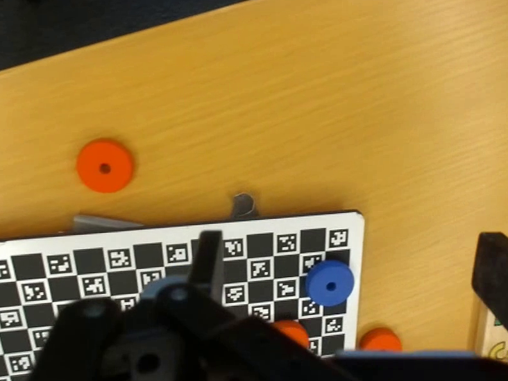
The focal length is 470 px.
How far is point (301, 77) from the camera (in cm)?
33.2
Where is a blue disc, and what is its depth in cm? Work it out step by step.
Position in the image: (329, 280)
Endpoints: (305, 283), (353, 283)
Size in pixels = 353 - 305 = 48 px
Actual size ~ 3.7 cm
Distance from the camera = focal length * actual size / size in pixels = 470 * 3.7 / 48 = 36.2 cm
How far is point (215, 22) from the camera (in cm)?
31.1
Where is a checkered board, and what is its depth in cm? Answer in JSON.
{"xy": [7, 281], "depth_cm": 32.3}
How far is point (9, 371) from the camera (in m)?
0.348
